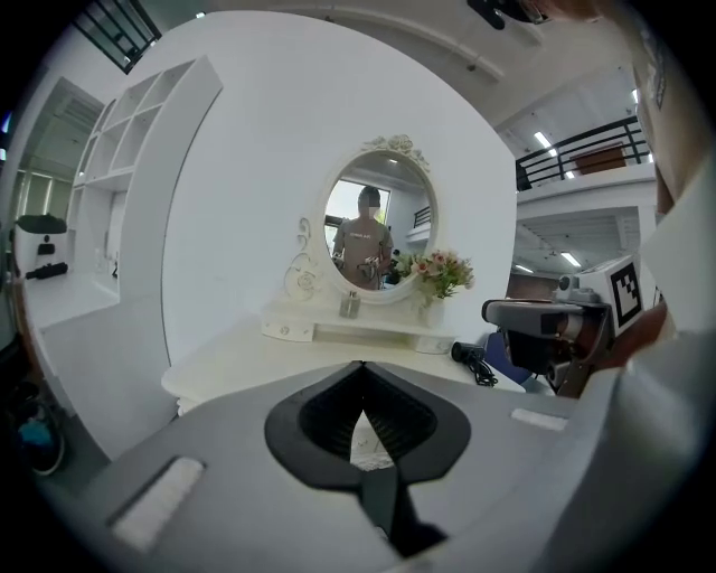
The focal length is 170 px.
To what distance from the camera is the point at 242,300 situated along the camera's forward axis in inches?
23.18

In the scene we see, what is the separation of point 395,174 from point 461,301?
65.8 cm

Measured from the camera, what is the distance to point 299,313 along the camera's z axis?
21.45 inches

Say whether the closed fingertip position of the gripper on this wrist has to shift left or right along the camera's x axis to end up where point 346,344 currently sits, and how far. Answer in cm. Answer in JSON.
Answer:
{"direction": "left", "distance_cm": 5.5}

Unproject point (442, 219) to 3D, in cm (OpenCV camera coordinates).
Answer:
(34.8, -27.4, 64.5)

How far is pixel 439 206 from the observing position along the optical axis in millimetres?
635

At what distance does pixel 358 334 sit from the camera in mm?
657

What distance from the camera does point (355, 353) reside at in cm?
52.4

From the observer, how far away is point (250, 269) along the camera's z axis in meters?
0.575

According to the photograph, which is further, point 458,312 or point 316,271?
point 458,312

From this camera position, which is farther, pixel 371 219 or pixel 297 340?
pixel 371 219

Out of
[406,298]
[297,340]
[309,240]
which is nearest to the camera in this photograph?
[297,340]

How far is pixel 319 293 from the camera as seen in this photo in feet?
2.059

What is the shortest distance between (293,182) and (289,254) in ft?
0.886

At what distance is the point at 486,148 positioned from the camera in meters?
0.678

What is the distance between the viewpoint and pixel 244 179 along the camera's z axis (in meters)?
0.531

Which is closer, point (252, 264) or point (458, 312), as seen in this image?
point (252, 264)

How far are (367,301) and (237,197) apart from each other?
663 mm

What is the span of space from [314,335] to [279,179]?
1.962ft

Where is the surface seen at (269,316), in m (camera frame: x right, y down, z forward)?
(-0.287, 0.099, 0.494)

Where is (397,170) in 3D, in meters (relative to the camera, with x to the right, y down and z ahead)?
(0.162, -0.487, 0.633)

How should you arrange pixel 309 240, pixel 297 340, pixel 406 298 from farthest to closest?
1. pixel 406 298
2. pixel 309 240
3. pixel 297 340

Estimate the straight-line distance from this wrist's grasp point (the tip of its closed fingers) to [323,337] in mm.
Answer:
523

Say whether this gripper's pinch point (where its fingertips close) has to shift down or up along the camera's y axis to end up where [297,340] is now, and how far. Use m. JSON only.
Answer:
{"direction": "down", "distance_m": 0.128}

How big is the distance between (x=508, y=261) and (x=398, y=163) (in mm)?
838

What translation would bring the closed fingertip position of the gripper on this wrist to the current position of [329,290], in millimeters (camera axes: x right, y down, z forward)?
(-122, -32, 521)

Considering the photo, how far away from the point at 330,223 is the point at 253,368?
539 millimetres
